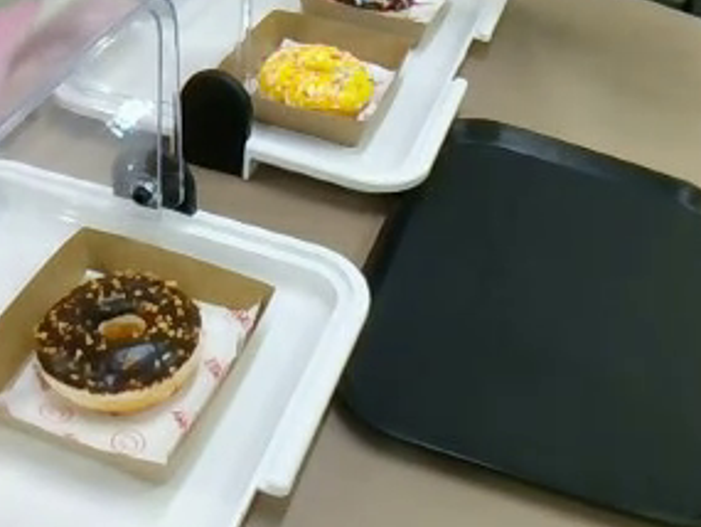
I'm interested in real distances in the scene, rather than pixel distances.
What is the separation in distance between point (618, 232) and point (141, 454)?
39.8cm

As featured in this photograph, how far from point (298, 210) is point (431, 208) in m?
0.097

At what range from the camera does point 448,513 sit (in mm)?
456

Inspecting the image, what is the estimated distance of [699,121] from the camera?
81.4 cm

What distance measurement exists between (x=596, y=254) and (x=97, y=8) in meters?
0.390

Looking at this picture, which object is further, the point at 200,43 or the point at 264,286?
the point at 200,43

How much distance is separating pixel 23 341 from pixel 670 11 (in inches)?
33.45

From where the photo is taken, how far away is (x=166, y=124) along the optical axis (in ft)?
1.767

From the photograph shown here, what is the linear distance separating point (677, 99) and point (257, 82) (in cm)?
41.8

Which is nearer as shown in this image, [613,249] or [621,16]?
[613,249]

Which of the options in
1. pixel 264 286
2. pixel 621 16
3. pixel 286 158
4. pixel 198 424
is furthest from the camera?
pixel 621 16

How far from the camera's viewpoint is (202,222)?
0.566 metres

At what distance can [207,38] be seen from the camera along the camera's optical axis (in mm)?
799

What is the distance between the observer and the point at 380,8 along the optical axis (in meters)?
0.838

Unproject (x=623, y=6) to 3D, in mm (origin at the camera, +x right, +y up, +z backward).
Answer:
(323, 305, -993)

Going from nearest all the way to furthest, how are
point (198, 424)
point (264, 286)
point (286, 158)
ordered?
point (198, 424) < point (264, 286) < point (286, 158)

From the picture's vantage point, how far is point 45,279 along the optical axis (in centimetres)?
50.3

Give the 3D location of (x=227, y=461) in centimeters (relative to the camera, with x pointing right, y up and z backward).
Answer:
(-6.4, -10.4, -45.8)

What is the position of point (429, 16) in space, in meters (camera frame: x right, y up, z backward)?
(0.080, 0.248, -0.870)

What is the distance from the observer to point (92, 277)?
1.762ft

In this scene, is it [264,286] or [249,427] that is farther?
[264,286]

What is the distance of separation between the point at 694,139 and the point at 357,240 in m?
0.371

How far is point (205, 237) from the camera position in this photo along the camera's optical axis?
56.0 centimetres
